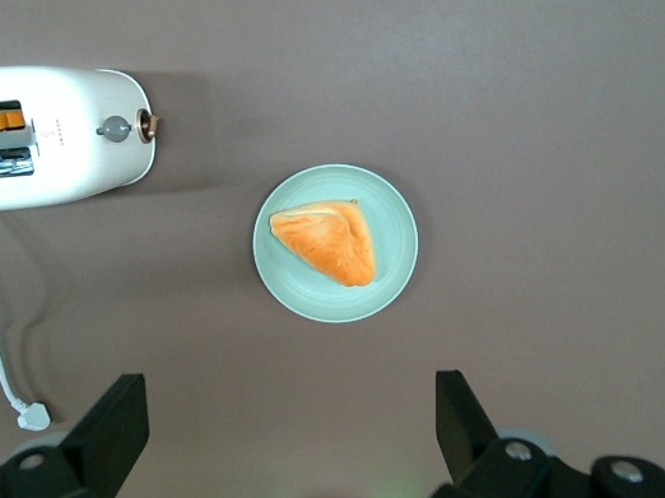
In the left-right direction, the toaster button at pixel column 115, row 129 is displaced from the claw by 18.7 cm to the left.
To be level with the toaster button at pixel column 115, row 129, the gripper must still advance 30.9 cm.
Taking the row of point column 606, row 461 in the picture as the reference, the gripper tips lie above it.
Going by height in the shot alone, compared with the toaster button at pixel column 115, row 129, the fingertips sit lower.
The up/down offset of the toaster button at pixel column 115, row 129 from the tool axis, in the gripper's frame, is 8.0 cm up.
